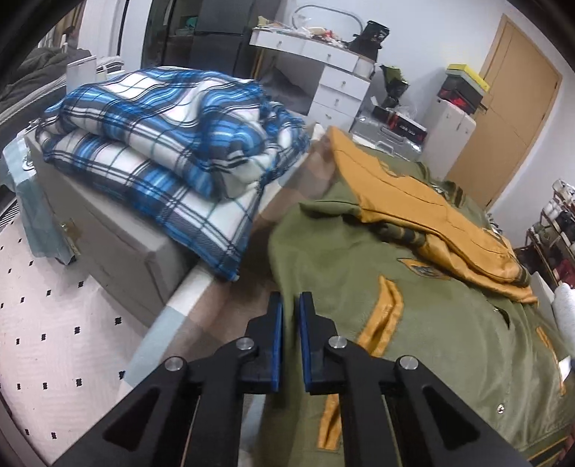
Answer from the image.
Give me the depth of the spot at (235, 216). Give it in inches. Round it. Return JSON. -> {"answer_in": 6}
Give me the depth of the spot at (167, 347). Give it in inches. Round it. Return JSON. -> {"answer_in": 5}
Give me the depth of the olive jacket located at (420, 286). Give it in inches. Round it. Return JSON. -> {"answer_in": 7}
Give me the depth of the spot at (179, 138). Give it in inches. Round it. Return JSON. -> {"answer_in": 5}
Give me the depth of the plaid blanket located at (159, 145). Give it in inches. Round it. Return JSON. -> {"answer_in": 5}
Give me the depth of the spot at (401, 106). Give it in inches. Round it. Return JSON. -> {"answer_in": 59}
